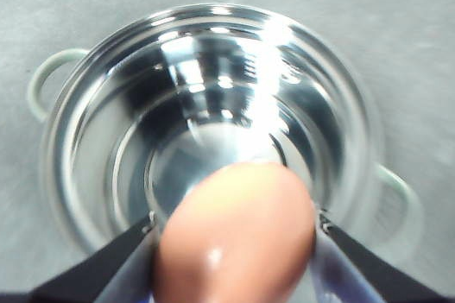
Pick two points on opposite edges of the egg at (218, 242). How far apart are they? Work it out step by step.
True size ≈ 4.0 cm
Endpoints: (173, 214), (293, 289)
Apparent size = √((293 − 173)² + (289 − 214)²) = 142 px
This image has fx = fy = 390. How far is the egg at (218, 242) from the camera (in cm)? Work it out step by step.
Distance from the camera = focal length × true size / apparent size = 390 × 4.0 / 142 = 11.0 cm
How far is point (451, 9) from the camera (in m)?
0.466
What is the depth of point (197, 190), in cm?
12.1
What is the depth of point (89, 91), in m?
0.285
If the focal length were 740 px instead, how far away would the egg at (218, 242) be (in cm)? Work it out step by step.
Distance from the camera = focal length × true size / apparent size = 740 × 4.0 / 142 = 20.8 cm
